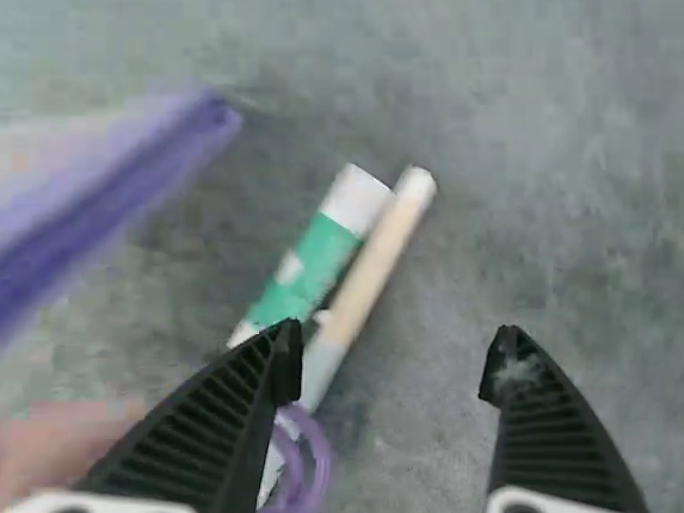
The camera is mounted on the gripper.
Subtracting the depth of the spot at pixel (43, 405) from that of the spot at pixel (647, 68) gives -4 centimeters.
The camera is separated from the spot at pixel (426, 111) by 21 centimeters.
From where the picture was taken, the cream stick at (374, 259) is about 20 centimeters away.
